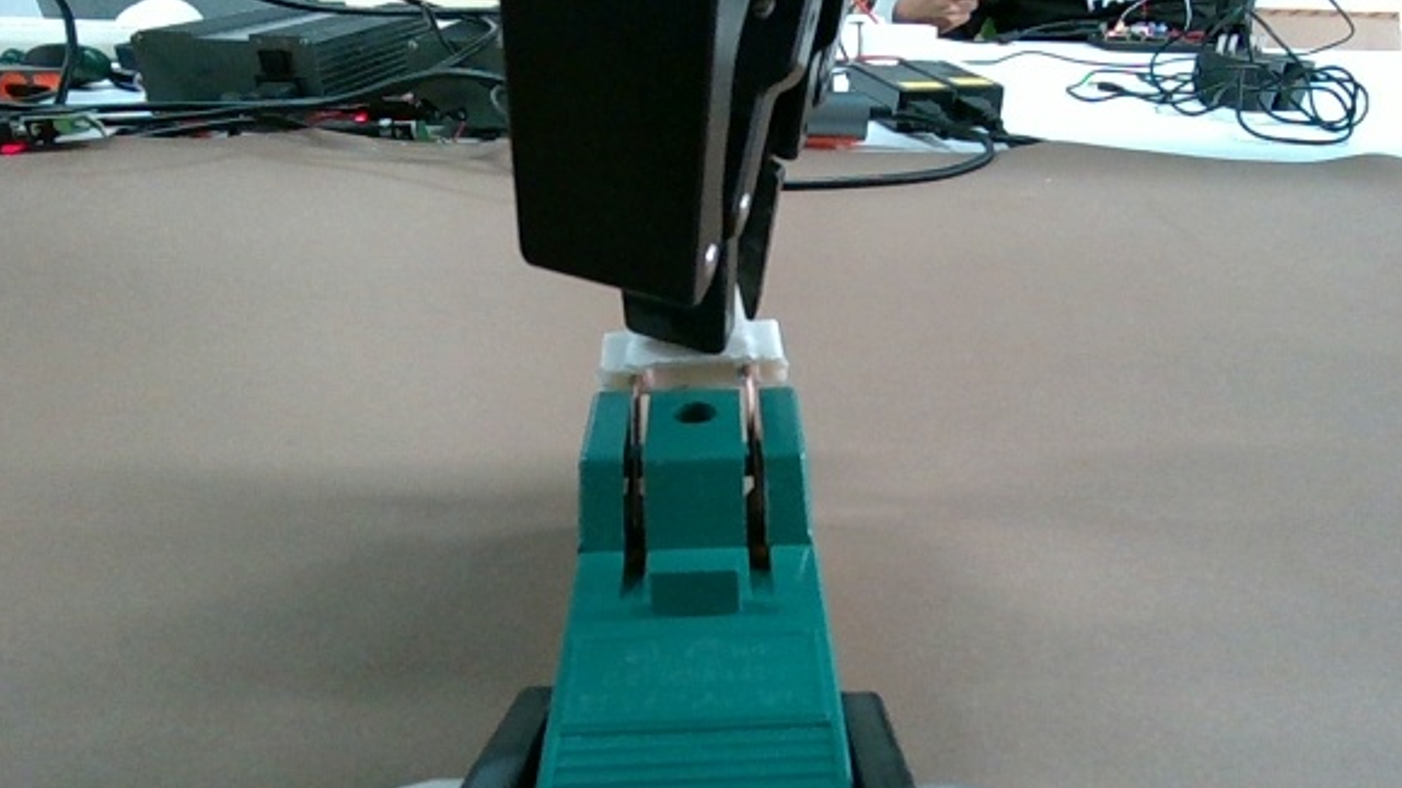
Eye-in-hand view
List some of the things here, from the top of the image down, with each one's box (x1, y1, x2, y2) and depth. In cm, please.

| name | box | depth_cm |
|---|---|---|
| black power adapter | [1194, 46, 1310, 111] | 77.7 |
| black power adapter | [846, 60, 1003, 133] | 66.5 |

